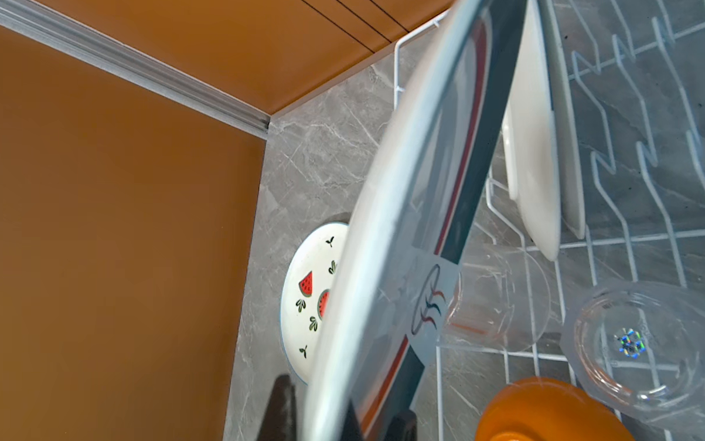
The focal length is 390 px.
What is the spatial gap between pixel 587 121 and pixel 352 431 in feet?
1.285

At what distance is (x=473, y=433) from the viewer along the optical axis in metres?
0.404

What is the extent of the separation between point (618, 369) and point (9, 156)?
76.2 centimetres

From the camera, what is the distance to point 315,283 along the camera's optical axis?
594 millimetres

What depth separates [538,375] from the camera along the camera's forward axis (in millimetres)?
373

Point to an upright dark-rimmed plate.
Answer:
[417, 206]

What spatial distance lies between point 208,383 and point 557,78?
74.2 centimetres

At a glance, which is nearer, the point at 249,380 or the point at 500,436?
the point at 500,436

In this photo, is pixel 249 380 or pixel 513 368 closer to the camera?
pixel 513 368

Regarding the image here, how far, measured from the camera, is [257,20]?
0.595 metres

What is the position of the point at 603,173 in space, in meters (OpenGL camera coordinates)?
(0.214, 0.041, -0.366)

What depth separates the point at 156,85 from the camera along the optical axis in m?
0.717

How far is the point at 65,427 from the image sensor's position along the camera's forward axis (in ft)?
1.939

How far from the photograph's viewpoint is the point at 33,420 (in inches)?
22.14

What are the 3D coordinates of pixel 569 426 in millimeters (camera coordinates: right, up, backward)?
(139, -123, -295)

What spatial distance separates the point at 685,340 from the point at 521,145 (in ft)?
0.384

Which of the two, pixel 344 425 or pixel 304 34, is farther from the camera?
pixel 304 34

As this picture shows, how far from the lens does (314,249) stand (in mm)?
609
